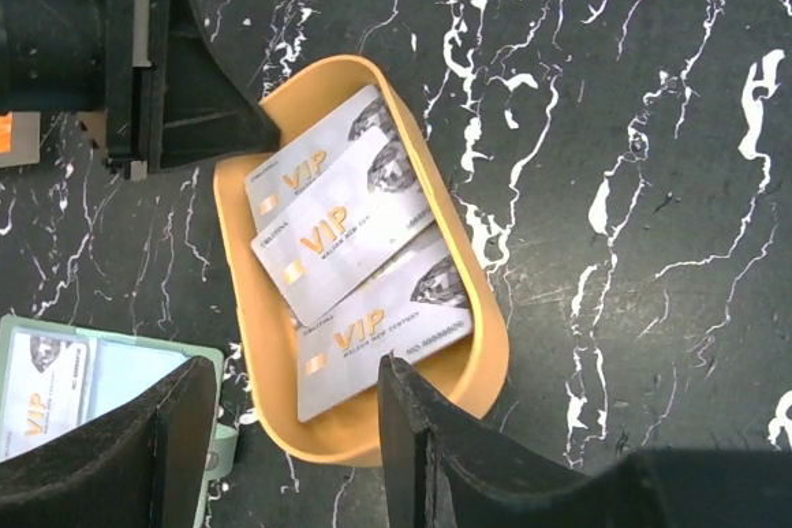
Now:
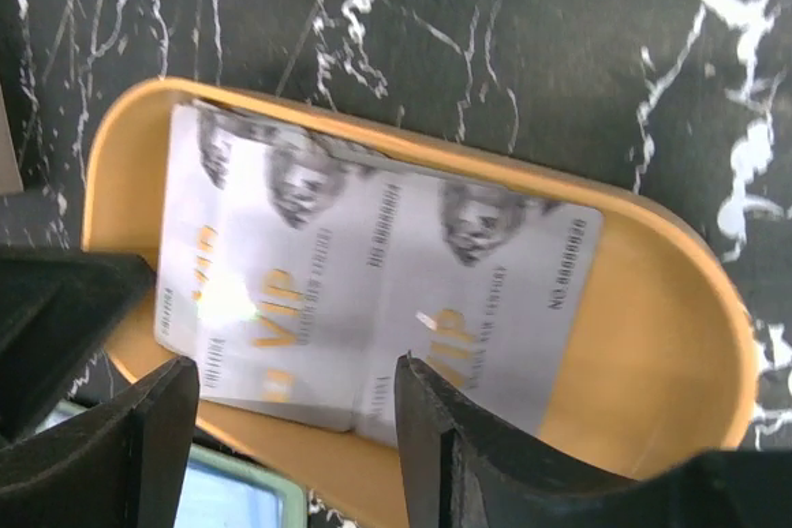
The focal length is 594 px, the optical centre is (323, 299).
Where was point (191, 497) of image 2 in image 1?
[132, 374]
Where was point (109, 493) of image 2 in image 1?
on the gripper
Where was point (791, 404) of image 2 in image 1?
[500, 255]
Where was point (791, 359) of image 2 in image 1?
[498, 231]
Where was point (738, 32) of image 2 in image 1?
[462, 79]
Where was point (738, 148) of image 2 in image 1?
[466, 129]
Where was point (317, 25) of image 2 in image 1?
[264, 67]
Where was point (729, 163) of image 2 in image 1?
[463, 136]
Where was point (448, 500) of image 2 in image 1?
on the gripper
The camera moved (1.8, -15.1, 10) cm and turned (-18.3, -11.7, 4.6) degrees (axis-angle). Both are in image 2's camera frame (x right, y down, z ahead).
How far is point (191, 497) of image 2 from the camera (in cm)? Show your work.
In image 1: (132, 374)
Lens distortion: small
Without the rotation = (132, 374) rotated by (18.3, 11.7, -4.6) degrees = (258, 193)
Parallax in y = 193 − 497 = -304 px
Pixels from centre = 193 − 299 = -106 px
Depth = (focal length × move down − pixels from centre × move ahead) / parallax = (594 × (-15.1) − (-106) × 10) / (-304) = (-8969.4 − (-1060)) / (-304) = -7909.4 / (-304) = 26.0 cm
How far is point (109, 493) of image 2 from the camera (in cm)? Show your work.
In image 1: it moves with the camera, so can't triangulate
Estimated depth ≈ 8.6 cm
